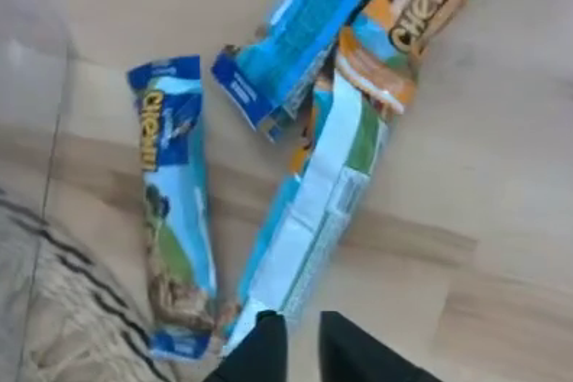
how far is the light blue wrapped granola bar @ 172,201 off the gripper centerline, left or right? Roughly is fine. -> Roughly 5 cm to the left for the light blue wrapped granola bar @ 172,201.
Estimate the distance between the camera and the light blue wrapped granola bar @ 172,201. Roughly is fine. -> That's 20 cm.
